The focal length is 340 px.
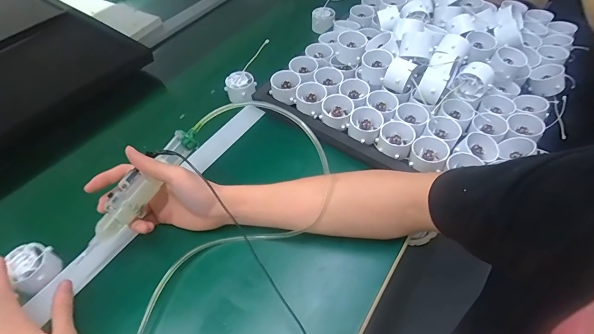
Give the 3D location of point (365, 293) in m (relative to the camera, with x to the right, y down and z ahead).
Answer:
(0.082, 0.152, 0.408)

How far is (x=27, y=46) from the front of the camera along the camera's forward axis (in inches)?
26.10

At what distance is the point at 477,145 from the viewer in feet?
1.61

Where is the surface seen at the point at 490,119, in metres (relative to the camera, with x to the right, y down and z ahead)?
(0.294, -0.072, 0.519)

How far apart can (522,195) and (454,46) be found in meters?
0.34

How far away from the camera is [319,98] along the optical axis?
562 millimetres

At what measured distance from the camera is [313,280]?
1.341 feet

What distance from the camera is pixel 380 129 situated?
502 millimetres

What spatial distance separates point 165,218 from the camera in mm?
446

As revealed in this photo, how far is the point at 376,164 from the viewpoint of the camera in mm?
504

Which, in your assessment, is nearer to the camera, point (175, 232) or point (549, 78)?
point (175, 232)

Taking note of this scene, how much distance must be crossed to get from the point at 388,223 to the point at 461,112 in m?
0.24

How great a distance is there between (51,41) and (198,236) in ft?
1.76

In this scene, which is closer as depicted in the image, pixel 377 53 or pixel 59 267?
pixel 59 267

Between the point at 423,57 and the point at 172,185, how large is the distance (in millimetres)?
406

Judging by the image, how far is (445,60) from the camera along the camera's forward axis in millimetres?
543

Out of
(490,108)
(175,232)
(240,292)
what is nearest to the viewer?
(240,292)

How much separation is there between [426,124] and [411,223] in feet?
0.56

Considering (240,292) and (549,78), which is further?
(549,78)

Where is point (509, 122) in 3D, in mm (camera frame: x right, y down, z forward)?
(319, -67, 512)

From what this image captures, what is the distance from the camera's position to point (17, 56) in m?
0.64

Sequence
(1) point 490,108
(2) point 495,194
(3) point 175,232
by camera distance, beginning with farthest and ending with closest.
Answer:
(1) point 490,108 > (3) point 175,232 > (2) point 495,194

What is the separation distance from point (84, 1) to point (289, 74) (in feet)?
1.99
